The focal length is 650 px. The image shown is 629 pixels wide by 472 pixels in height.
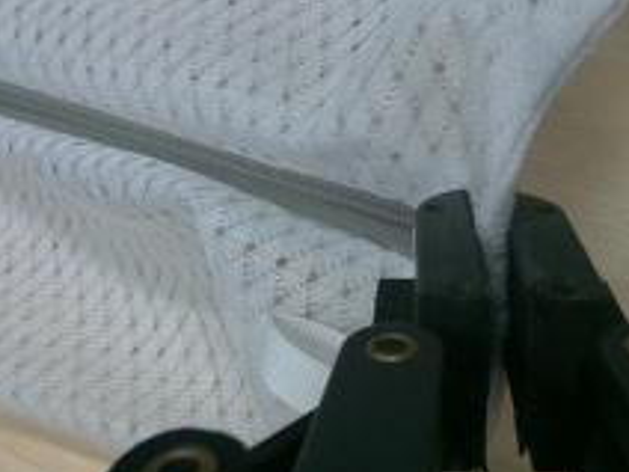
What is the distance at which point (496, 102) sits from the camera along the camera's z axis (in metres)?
0.108

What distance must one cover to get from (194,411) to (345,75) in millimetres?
80

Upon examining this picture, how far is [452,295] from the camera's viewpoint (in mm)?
77

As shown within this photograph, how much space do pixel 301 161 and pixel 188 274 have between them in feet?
0.121

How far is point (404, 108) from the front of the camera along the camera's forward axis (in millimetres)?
134

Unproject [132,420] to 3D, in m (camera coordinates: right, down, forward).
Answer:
(-0.038, 0.039, 0.147)

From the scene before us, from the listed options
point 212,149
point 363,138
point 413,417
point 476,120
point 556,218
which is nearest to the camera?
point 413,417

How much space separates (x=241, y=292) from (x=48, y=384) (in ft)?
0.184

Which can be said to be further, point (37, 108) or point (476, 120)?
point (37, 108)

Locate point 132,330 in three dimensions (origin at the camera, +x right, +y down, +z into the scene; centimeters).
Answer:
(-4.1, 2.2, 16.0)

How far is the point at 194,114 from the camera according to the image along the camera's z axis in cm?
16.6

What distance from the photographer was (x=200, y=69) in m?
0.166

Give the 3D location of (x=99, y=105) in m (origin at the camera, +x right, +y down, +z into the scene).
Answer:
(-0.055, -0.035, 0.180)

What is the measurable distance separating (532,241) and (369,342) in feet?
0.096

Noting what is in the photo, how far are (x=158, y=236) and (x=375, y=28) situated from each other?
0.235ft

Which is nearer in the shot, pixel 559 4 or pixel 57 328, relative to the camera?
pixel 559 4

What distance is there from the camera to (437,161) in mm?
131

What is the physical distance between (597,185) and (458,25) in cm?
5.3

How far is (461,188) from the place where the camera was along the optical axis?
0.115 meters

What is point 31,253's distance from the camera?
7.21 inches

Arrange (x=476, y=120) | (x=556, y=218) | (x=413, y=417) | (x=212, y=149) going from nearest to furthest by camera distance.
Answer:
(x=413, y=417) < (x=556, y=218) < (x=476, y=120) < (x=212, y=149)

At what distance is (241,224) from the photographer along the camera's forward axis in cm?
14.3

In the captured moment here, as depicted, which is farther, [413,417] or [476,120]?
[476,120]
